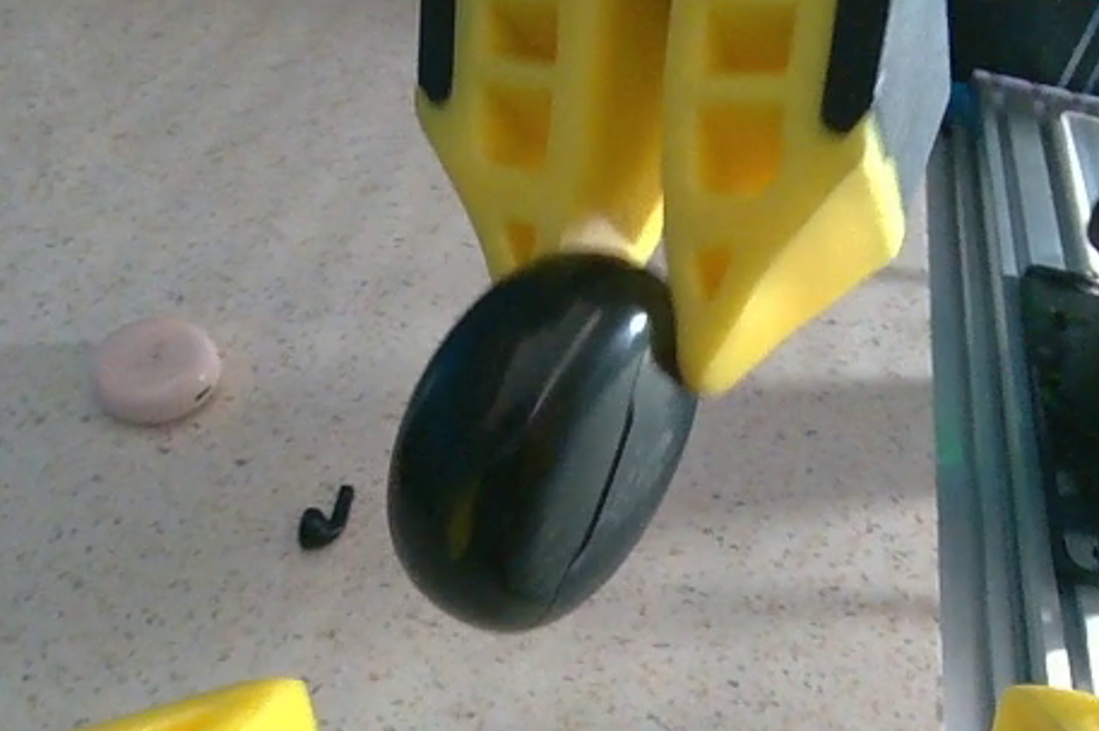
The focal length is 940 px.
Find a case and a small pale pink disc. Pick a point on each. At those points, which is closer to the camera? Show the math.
Case: pixel (537, 446), depth ~ 9.6 cm
Small pale pink disc: pixel (162, 371), depth ~ 37.7 cm
Depths: 9.6 < 37.7
Closer to the camera: case
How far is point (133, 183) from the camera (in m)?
0.475
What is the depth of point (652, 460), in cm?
11.3
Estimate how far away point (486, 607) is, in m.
0.104
